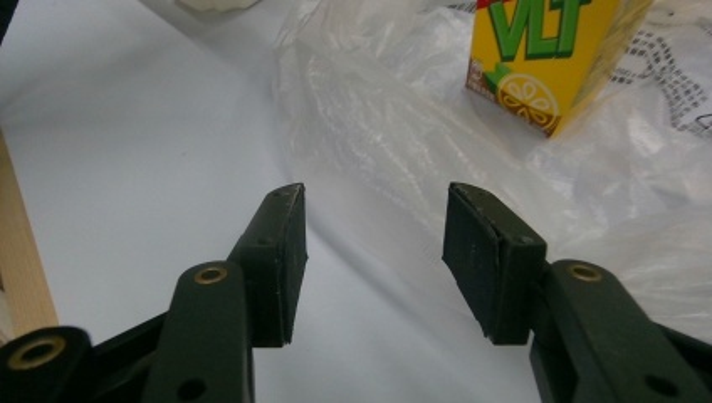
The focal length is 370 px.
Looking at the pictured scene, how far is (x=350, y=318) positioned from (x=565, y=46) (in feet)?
0.517

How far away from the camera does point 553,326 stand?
0.069 metres

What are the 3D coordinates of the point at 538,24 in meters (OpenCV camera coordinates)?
(0.083, -0.081, 0.163)

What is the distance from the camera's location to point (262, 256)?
73mm

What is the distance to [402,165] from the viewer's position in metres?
0.213

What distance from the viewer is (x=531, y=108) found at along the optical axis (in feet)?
0.651

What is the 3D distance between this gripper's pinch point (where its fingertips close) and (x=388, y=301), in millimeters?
74

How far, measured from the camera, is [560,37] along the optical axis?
0.160m

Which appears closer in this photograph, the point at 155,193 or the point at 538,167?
the point at 538,167

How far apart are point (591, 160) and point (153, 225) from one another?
0.837 feet

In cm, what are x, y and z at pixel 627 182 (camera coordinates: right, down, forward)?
(13.7, -1.0, 18.2)

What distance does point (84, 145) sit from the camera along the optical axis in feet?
0.910

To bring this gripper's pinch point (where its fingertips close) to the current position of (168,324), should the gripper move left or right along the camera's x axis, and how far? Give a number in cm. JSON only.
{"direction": "left", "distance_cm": 3.9}

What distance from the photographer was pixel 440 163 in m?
0.208

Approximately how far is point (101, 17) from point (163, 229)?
295 millimetres

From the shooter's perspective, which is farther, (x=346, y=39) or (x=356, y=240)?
(x=346, y=39)

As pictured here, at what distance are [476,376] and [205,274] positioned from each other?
12.8 centimetres

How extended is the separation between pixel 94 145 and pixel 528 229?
1.018 feet

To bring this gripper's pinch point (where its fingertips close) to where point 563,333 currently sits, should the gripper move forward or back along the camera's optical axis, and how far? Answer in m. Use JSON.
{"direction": "back", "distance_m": 0.049}

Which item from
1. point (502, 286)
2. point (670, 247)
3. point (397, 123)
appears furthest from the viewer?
point (397, 123)

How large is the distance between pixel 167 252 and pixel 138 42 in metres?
0.234

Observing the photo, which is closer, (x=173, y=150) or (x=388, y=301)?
(x=388, y=301)

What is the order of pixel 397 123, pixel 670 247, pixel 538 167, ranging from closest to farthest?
1. pixel 670 247
2. pixel 538 167
3. pixel 397 123

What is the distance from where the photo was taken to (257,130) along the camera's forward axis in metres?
0.249

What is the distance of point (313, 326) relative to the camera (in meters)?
0.176

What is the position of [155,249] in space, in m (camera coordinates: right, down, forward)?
(-0.119, 0.028, 0.216)

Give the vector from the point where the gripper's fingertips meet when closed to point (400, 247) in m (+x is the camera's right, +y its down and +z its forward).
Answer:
(0.015, 0.015, 0.075)
